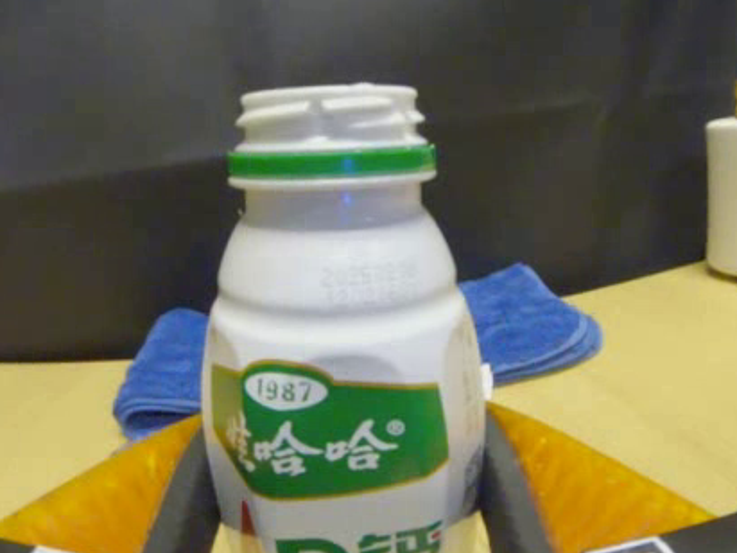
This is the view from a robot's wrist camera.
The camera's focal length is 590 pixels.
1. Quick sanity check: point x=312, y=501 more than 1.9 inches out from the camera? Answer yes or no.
Yes
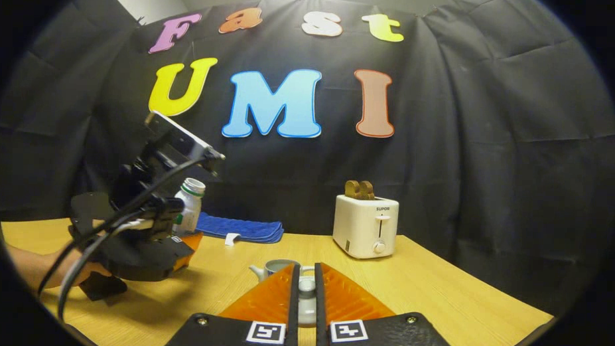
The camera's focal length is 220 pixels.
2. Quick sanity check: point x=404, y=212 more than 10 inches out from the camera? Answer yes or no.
Yes
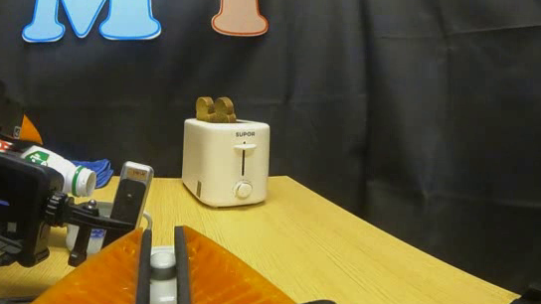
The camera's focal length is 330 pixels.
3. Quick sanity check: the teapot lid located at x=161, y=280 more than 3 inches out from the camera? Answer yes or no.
Yes
